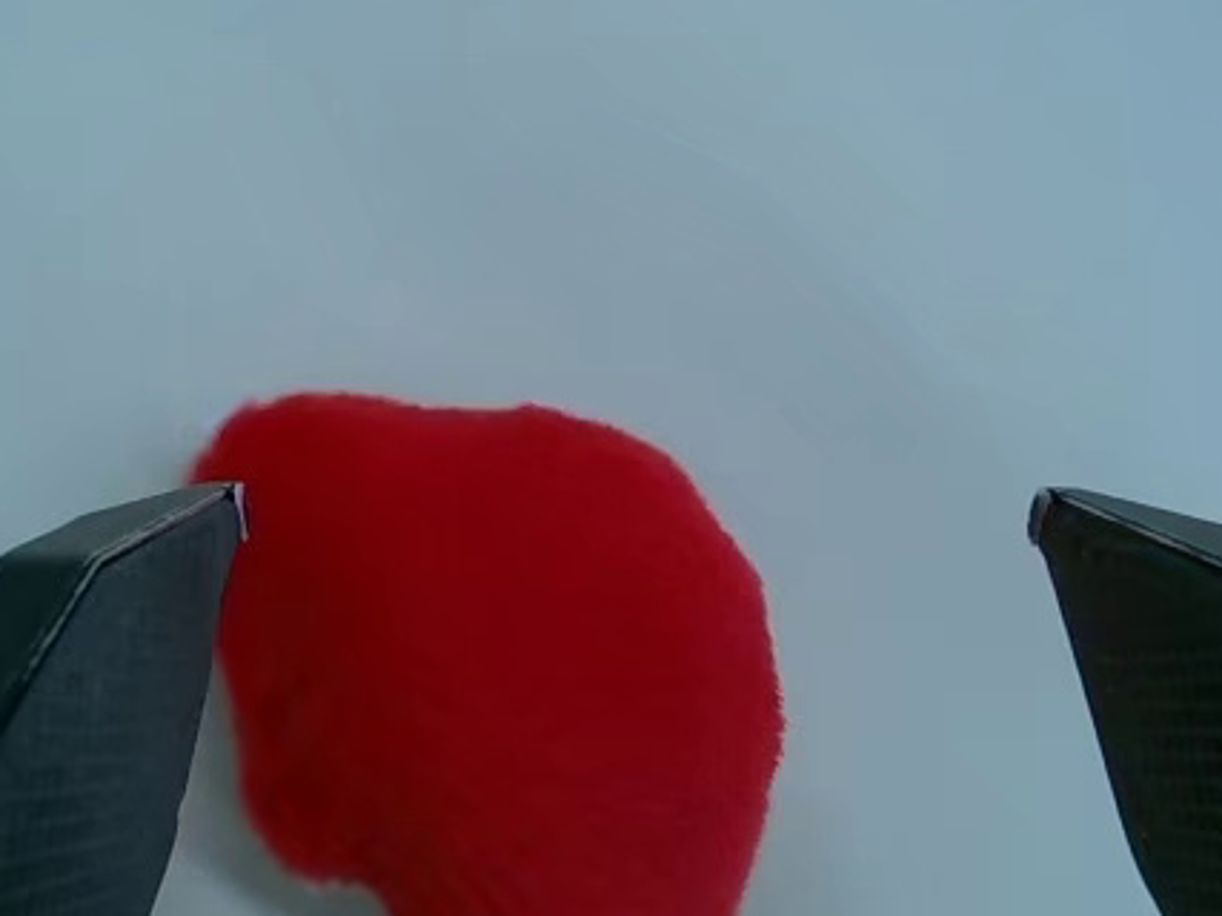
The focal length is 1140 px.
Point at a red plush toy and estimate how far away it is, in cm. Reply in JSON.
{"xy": [496, 691], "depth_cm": 11.2}
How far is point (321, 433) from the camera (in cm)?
12.6
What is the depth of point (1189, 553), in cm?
7.7
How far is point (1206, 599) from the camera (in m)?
0.075
